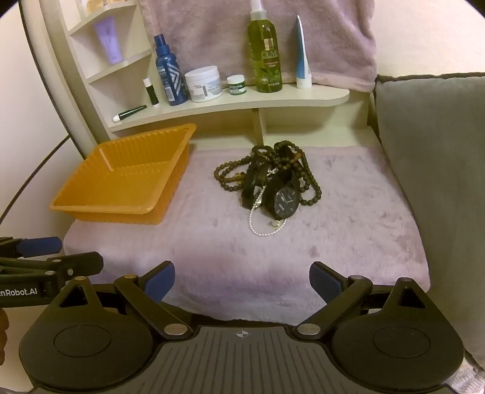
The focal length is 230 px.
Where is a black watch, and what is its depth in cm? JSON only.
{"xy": [283, 200], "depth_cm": 29.5}
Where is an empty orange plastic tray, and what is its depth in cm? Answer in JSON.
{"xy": [76, 209], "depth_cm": 30.4}
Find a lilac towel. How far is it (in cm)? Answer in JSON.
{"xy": [349, 242], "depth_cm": 26.6}
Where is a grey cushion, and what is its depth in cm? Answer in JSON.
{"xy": [433, 158], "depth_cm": 21.3}
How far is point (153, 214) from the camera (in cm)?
31.0
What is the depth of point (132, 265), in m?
0.298
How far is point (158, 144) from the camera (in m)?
0.408
